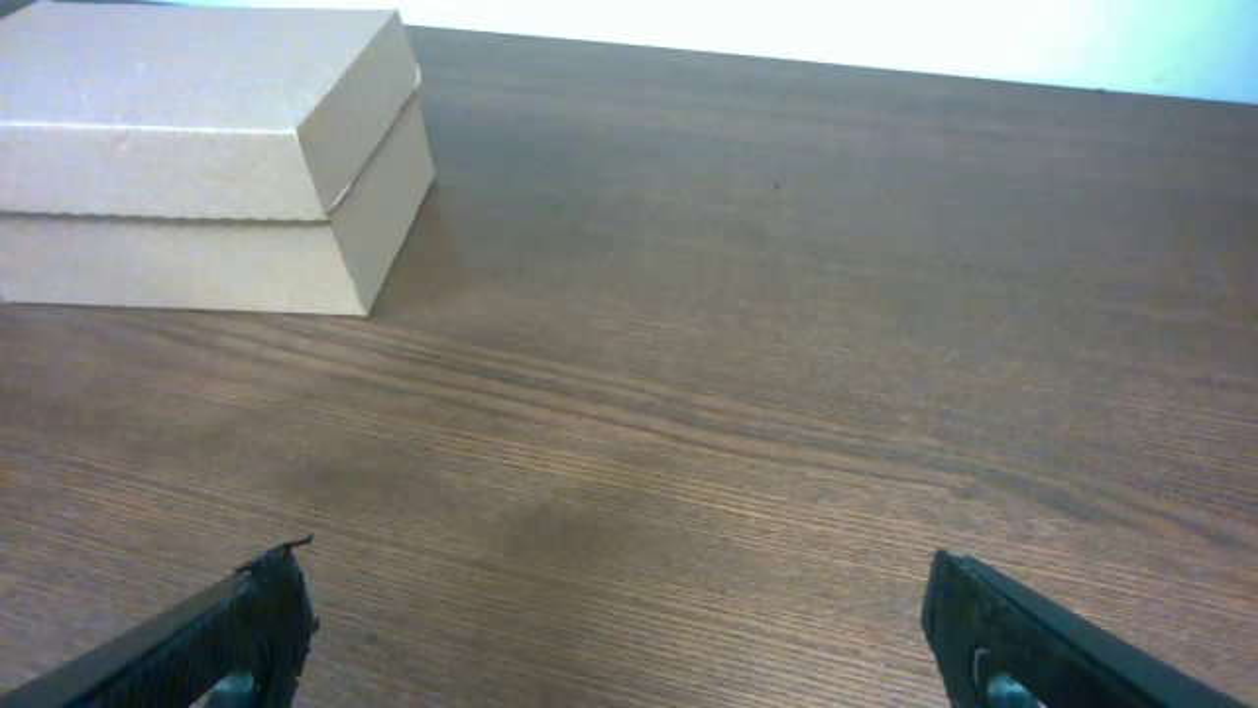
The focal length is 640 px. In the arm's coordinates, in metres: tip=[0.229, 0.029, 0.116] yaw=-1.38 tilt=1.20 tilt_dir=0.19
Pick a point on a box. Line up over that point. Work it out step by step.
Box: pixel (217, 177)
Going straight down, the gripper lands: below the picture
Error right in the picture ≈ -0.172 m
Error up in the picture ≈ 0.194 m
Picture right, in the arm's axes = (cos(yaw), sin(yaw)) = (cos(-1.38), sin(-1.38)) = (0.190, -0.982)
Picture up, in the arm's axes = (-sin(yaw), cos(yaw)) = (0.982, 0.190)
Move = error right × picture right + error up × picture up = -0.172 × (0.190, -0.982) + 0.194 × (0.982, 0.190) = (0.158, 0.206) m
New position = tip + move = (0.229, 0.029) + (0.158, 0.206) = (0.387, 0.235) m
Length of the move = √(0.158² + 0.206²) = 0.260 m
Already lined up (within 0.02 m)? 0.260 ≥ 0.02, so no
